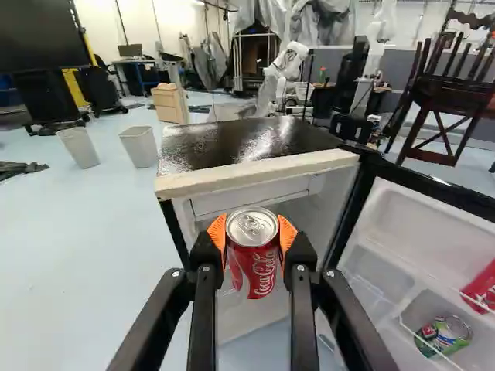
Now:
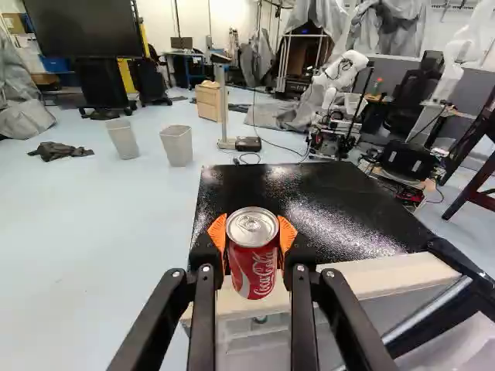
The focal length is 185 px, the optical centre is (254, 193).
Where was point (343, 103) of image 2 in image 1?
[294, 92]
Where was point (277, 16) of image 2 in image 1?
[225, 19]
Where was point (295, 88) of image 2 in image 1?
[253, 86]
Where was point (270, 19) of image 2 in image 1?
[219, 22]
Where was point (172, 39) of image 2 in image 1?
[119, 47]
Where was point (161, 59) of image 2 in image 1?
[110, 69]
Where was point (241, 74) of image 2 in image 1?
[198, 77]
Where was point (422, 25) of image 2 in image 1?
[353, 16]
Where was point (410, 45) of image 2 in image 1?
[345, 36]
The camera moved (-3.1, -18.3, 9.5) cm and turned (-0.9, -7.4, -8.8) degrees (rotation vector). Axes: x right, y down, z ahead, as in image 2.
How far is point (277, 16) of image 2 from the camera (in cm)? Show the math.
In image 1: (225, 19)
Lens distortion: small
Corrected for the turn = (225, 19) rotated by (0.9, 7.4, 8.8) degrees = (276, 13)
Parallax in y = 13 − 16 = -3 px, too small to triangulate
Depth by eye ≈ 642.3 cm
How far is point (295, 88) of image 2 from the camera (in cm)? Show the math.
In image 1: (253, 86)
Lens distortion: small
Corrected for the turn = (253, 86) rotated by (0.9, 7.4, 8.8) degrees = (294, 84)
Parallax in y = 84 − 88 = -4 px, too small to triangulate
Depth by eye ≈ 514.7 cm
